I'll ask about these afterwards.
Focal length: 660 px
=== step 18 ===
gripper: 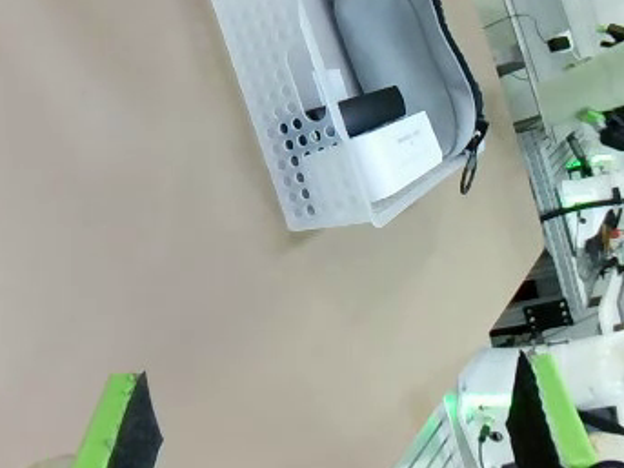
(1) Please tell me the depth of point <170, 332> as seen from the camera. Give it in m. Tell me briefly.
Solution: It's 0.365 metres away.
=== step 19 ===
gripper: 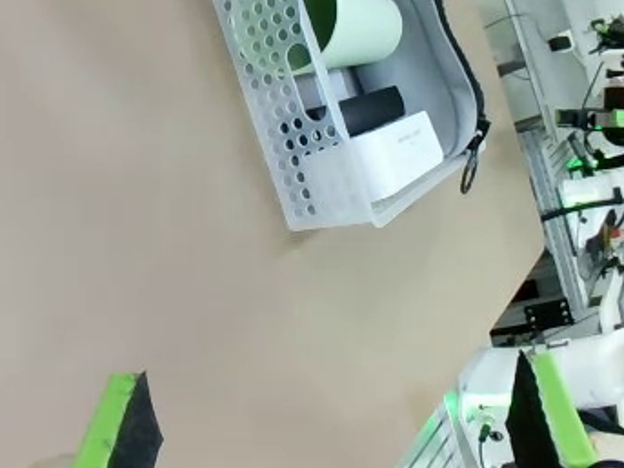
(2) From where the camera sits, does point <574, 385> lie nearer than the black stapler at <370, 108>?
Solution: nope
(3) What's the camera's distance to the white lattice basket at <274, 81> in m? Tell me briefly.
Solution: That's 0.444 metres.
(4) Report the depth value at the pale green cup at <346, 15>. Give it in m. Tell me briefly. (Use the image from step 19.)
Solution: The camera is 0.451 metres from the pale green cup at <346, 15>.
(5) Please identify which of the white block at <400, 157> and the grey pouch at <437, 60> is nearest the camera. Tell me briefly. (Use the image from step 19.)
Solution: The white block is in front.
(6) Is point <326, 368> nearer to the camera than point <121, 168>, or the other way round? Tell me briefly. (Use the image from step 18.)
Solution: The closer one is point <121, 168>.
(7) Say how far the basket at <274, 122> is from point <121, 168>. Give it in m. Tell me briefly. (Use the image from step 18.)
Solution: My estimate is 0.133 metres.
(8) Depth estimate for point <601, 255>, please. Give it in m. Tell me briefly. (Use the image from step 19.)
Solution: 2.073 metres from the camera.
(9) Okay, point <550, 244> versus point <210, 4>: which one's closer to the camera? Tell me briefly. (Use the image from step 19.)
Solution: Point <210, 4> is closer to the camera.
